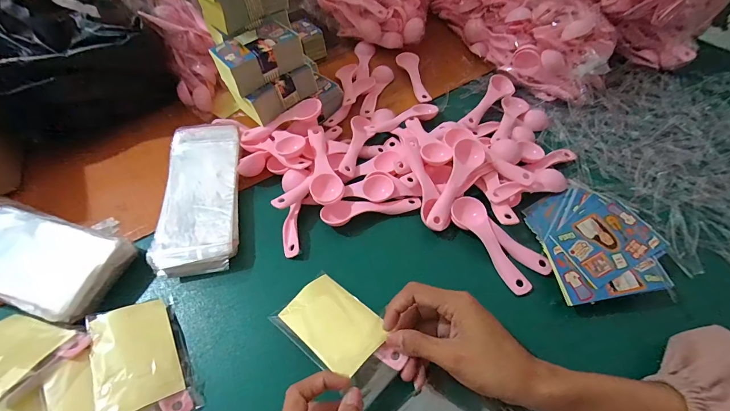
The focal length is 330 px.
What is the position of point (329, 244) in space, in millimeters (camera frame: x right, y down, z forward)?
(-39, 42, 363)

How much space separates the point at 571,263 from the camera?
310 millimetres

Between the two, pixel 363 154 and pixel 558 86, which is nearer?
pixel 363 154

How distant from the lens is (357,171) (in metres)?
0.402

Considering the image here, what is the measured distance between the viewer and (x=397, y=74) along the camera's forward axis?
52.0 centimetres

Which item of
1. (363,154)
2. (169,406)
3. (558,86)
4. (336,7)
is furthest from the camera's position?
(336,7)

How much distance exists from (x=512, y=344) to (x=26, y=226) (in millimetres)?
461

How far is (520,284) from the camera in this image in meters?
0.323

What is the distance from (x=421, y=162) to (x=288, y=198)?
0.505 feet

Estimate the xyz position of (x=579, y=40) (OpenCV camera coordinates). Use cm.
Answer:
(27.6, -21.2, 42.7)

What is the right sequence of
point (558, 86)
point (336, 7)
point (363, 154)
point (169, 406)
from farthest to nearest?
point (336, 7)
point (558, 86)
point (363, 154)
point (169, 406)

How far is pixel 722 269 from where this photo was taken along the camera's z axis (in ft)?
1.066

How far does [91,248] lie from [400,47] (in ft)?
1.625

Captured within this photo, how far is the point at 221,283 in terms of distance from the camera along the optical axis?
1.129 ft

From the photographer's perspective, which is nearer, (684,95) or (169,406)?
(169,406)

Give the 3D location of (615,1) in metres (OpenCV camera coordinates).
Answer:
(0.355, -0.290, 0.473)

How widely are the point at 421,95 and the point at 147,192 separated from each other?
39.0 cm

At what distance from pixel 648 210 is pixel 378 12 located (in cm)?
45.6

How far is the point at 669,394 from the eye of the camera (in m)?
0.220

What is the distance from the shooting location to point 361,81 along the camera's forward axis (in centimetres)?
49.6

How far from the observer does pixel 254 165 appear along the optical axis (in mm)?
409

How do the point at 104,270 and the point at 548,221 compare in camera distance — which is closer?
the point at 104,270

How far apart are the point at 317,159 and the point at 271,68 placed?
0.405 ft
